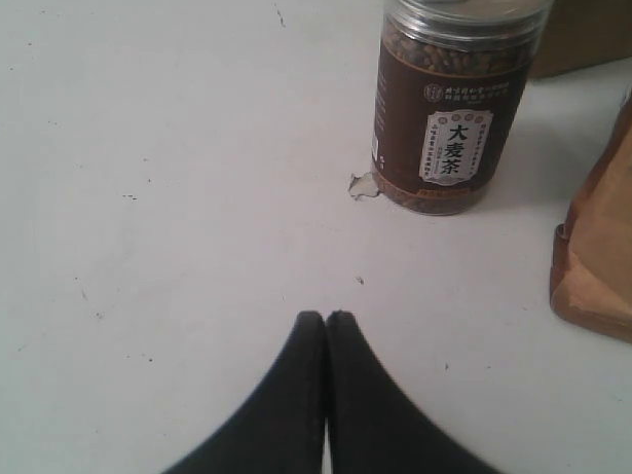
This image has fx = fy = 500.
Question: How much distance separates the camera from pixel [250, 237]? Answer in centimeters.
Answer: 28.7 centimeters.

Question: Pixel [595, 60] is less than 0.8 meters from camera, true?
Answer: Yes.

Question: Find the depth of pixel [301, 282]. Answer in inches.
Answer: 10.5 inches.

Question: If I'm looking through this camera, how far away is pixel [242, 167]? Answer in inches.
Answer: 12.8 inches.

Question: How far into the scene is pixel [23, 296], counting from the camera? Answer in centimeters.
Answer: 26.3 centimeters.

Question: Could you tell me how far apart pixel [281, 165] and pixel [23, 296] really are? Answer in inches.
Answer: 6.3 inches.

